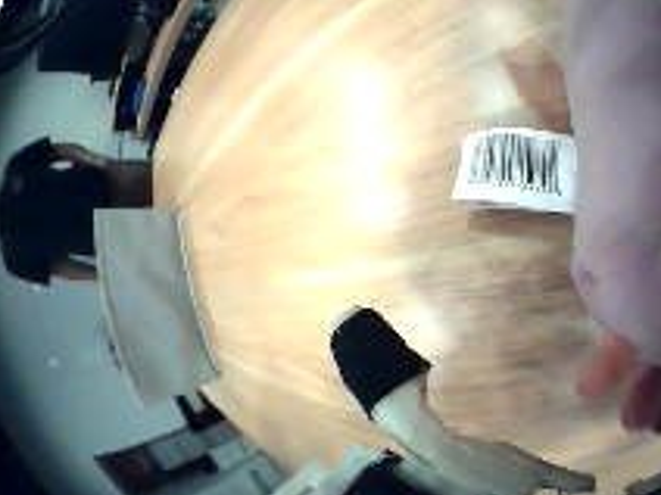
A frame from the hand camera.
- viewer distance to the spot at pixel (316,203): 15.1 cm
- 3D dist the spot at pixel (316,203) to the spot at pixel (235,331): 23.0 cm
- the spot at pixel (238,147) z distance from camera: 21.7 cm
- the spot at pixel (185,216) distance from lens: 38.0 cm
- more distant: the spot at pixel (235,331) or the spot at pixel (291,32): The spot at pixel (235,331)
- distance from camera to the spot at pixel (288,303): 19.4 cm
